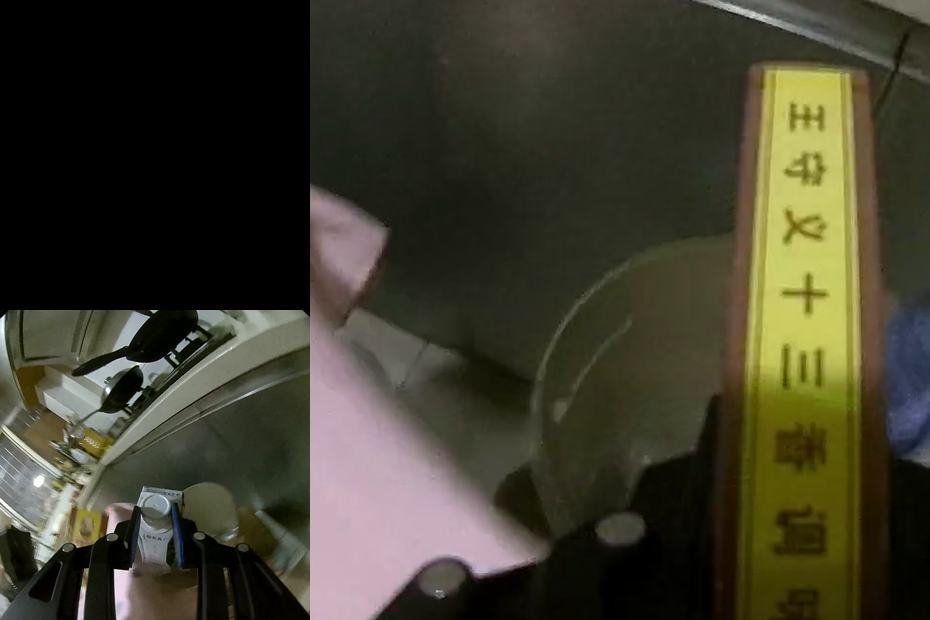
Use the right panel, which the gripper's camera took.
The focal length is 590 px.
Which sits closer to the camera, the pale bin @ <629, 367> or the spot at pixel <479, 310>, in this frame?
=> pale bin @ <629, 367>
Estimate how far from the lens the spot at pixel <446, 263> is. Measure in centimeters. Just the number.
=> 69.3
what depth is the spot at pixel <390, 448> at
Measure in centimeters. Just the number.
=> 20.5
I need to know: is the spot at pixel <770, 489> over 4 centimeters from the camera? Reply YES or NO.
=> YES
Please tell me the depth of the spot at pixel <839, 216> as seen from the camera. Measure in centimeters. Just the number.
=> 8.9
